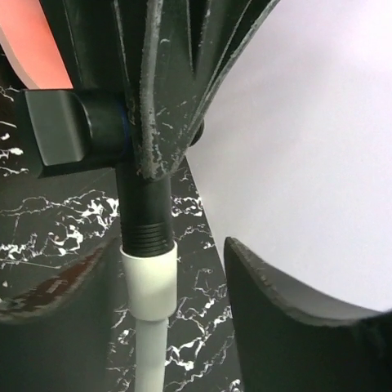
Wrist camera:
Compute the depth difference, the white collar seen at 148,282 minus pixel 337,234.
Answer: Around -41.0 cm, I think.
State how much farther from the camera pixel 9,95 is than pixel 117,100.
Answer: Something like 27.5 cm.
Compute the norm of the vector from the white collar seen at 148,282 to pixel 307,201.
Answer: It comes to 47.8 cm.
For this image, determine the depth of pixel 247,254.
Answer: About 11.8 cm.
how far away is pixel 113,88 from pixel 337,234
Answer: 50.6 cm or so.
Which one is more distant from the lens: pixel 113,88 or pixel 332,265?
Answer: Pixel 332,265, by depth.
